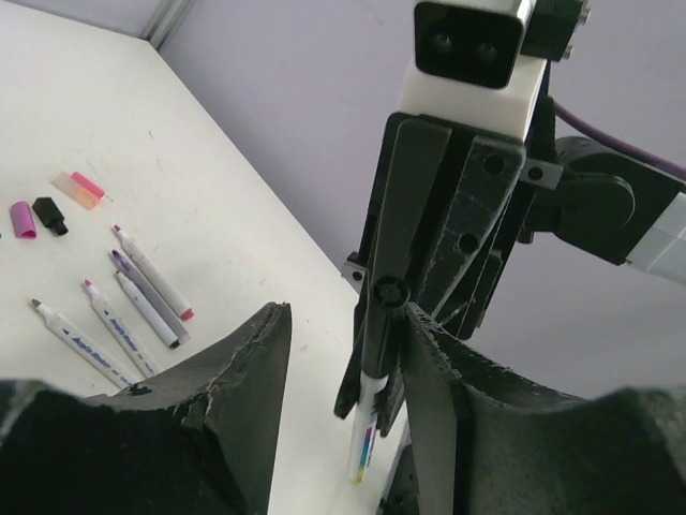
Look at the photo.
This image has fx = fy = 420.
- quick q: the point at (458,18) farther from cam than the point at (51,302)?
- nope
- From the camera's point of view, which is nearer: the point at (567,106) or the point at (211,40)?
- the point at (567,106)
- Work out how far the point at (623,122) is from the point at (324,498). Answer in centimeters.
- approximately 55.4 cm
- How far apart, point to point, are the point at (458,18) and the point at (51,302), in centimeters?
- approximately 32.8 cm
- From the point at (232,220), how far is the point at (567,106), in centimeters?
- approximately 45.9 cm
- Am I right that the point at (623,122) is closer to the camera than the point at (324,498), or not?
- nope
